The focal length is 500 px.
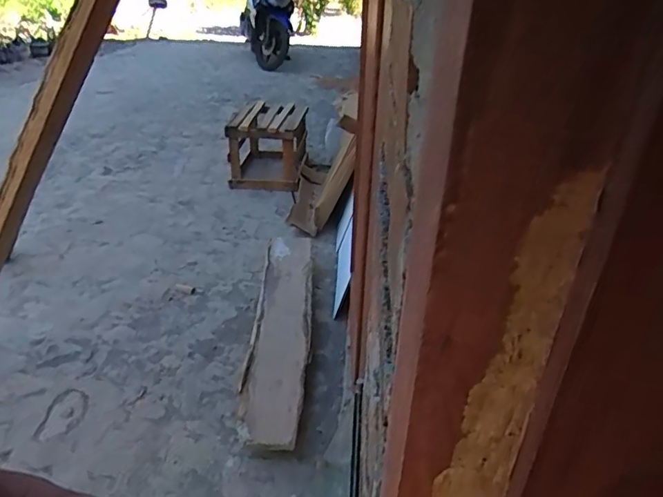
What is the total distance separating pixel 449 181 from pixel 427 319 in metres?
0.04

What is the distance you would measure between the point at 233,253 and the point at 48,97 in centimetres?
105.1

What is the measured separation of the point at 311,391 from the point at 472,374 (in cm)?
118.6

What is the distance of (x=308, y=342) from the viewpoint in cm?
137.3

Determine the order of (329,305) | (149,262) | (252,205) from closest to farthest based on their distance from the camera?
(329,305) < (149,262) < (252,205)

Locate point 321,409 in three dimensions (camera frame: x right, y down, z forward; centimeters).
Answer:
(-2.5, 39.8, 122.7)

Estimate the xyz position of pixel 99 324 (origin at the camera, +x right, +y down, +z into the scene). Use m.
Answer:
(-0.704, 0.229, 1.506)

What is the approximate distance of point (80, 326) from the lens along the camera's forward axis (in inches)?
59.02

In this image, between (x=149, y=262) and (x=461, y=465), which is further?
(x=149, y=262)

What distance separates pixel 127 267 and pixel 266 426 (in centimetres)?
98.4

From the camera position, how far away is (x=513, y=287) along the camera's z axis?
0.11 metres

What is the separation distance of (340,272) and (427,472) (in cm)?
156.6

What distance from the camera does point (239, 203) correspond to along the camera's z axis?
88.67 inches

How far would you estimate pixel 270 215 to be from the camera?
2.17 metres

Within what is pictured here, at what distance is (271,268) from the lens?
1669mm

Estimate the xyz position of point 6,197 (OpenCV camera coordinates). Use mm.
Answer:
(-640, -101, 979)

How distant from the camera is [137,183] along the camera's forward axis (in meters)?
2.41

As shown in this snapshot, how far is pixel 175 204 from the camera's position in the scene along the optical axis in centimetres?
228.0

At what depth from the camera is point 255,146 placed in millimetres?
2672

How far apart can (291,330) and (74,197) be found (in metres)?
1.46

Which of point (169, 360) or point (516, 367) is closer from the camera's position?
point (516, 367)

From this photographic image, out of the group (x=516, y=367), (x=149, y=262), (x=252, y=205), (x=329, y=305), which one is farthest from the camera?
(x=252, y=205)
